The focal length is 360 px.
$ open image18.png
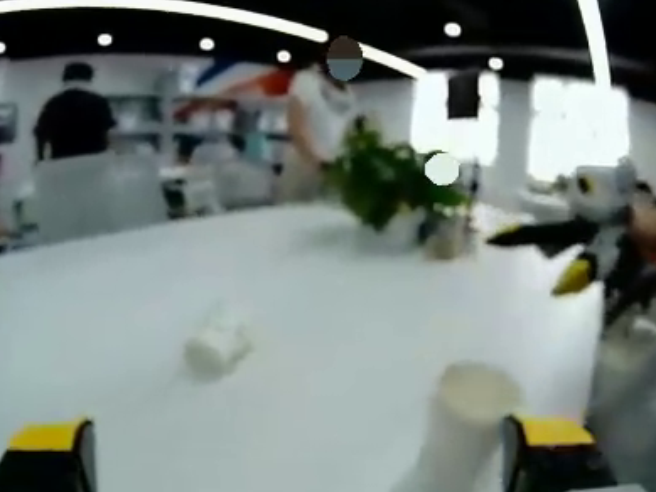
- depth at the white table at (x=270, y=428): 13 inches
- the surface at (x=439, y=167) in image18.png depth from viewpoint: 34 inches
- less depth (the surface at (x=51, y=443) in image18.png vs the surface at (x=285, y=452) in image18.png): the surface at (x=51, y=443) in image18.png
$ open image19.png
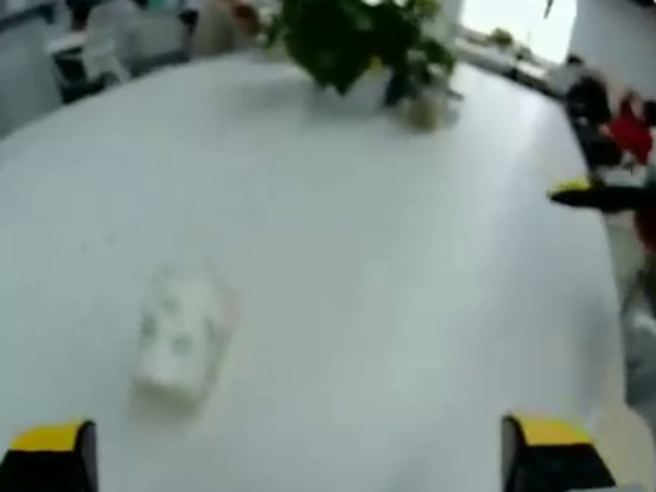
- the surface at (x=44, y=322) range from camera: 10 inches
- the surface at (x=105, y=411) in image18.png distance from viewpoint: 12 inches
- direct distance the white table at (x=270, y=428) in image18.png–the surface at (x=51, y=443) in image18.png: 11 inches
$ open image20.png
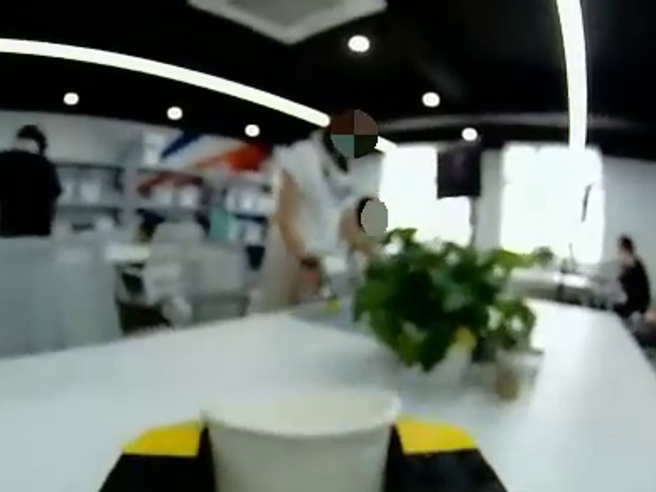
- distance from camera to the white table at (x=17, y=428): 12 inches
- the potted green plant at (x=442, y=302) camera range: 21 inches
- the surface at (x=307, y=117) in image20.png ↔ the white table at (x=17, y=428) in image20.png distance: 186 inches
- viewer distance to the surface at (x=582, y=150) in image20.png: 168 inches
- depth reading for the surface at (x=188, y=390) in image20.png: 22 inches
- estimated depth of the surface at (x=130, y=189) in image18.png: 42 inches
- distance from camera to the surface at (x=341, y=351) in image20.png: 33 inches
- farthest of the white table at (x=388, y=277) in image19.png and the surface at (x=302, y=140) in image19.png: the surface at (x=302, y=140) in image19.png
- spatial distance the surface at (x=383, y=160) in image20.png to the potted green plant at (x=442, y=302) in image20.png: 233 inches
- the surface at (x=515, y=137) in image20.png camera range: 192 inches
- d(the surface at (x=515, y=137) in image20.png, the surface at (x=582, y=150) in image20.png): 44 inches
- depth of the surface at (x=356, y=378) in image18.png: 16 inches
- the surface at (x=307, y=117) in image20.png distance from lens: 181 inches
